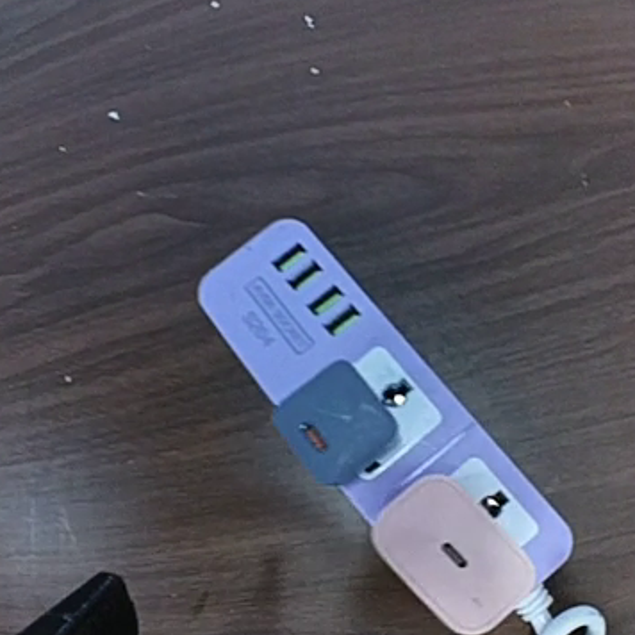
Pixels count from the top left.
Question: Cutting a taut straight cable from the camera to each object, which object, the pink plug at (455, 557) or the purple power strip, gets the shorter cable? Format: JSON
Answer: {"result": "the pink plug"}

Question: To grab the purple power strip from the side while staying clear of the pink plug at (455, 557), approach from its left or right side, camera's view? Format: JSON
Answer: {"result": "left"}

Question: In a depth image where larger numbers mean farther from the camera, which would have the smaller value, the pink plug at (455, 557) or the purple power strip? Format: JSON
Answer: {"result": "the pink plug"}

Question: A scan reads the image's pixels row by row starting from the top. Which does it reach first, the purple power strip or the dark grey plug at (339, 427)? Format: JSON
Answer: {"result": "the purple power strip"}

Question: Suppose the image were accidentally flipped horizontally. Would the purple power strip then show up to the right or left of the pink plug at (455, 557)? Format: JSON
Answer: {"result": "right"}

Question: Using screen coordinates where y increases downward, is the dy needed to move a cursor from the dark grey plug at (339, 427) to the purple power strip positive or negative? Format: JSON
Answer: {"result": "negative"}

